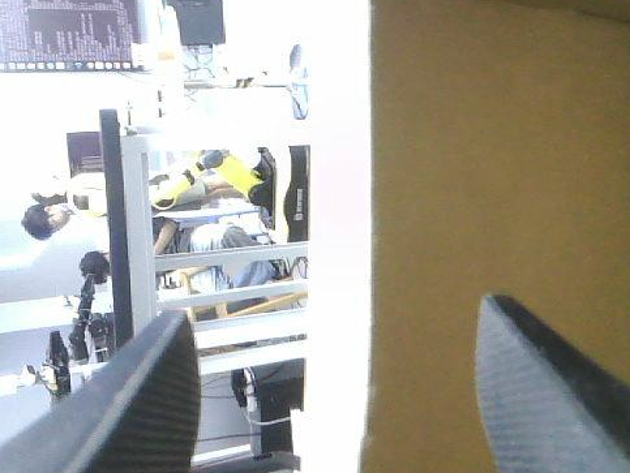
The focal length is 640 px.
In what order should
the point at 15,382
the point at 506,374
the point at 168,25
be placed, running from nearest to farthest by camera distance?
the point at 506,374, the point at 15,382, the point at 168,25

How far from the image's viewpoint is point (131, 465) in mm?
89

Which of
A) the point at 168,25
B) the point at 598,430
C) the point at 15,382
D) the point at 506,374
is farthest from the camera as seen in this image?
the point at 168,25

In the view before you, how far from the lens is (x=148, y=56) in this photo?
5.38m

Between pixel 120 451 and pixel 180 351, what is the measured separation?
0.03 m

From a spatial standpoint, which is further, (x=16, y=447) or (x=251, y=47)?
(x=251, y=47)

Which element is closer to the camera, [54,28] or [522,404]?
[522,404]

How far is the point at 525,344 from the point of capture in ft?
0.32

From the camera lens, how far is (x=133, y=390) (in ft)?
0.30

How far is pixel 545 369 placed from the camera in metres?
0.09

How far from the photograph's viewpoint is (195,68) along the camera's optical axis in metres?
5.38

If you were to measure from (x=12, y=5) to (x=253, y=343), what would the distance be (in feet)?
13.97

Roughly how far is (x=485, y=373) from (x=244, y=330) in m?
2.20

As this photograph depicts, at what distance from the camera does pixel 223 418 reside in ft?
9.58

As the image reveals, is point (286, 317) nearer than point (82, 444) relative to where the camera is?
No

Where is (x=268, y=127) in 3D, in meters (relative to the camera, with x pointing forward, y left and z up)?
(2.300, 0.169, 0.395)

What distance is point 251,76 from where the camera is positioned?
531.9 centimetres

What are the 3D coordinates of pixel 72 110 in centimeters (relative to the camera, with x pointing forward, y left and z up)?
(559.4, 210.2, 110.2)

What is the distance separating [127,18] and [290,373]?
13.039ft

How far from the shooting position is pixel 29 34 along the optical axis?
5357 mm

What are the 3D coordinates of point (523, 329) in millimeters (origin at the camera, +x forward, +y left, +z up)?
(102, -32, -14)

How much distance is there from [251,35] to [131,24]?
1.05 metres
